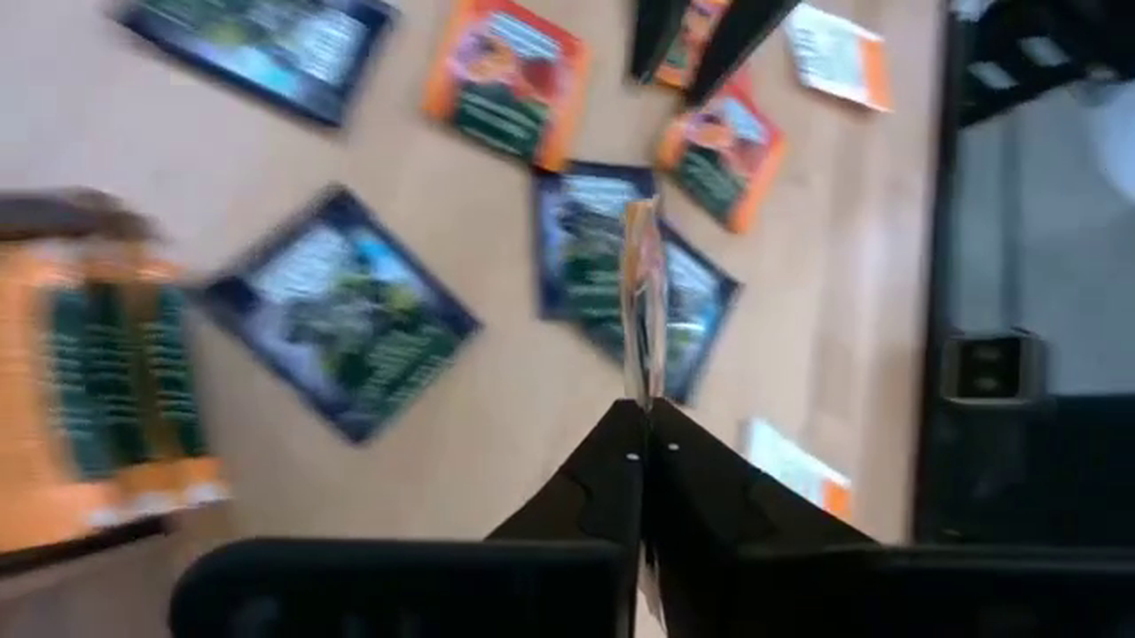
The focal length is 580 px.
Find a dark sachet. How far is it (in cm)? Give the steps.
Position in the image: (341, 311)
Edge pixels: (268, 240), (418, 393)
Size in pixels = √((418 - 268)² + (393 - 240)²) = 214 px
Real size ≈ 7.5 cm
Distance = focal length · real size / size in pixels = 580 · 7.5 / 214 = 20.3 cm
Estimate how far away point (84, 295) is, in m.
0.13
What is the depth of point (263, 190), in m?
0.20
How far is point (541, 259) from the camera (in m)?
0.25
